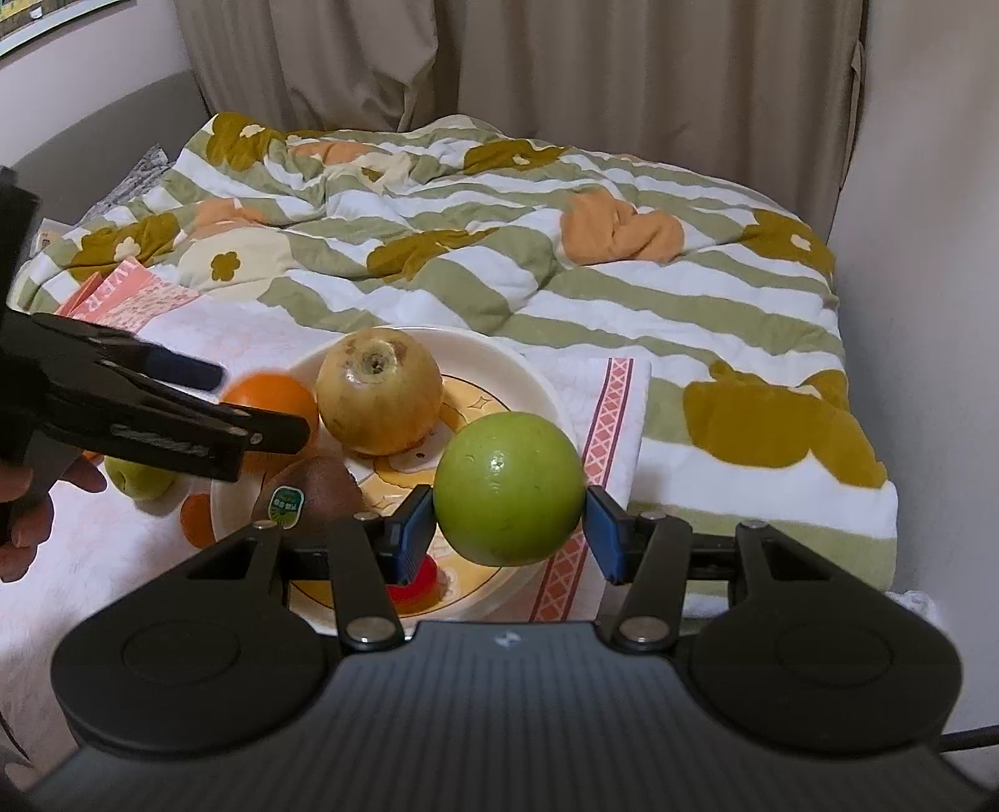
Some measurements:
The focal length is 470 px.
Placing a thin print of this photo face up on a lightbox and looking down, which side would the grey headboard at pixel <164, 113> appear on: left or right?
Left.

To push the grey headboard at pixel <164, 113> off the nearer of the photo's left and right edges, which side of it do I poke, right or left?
Right.

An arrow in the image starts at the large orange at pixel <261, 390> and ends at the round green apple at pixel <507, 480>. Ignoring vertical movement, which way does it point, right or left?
Right.

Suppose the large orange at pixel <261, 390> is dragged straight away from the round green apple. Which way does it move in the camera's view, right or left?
Left.

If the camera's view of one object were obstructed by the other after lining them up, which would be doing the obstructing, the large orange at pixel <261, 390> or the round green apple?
The round green apple.

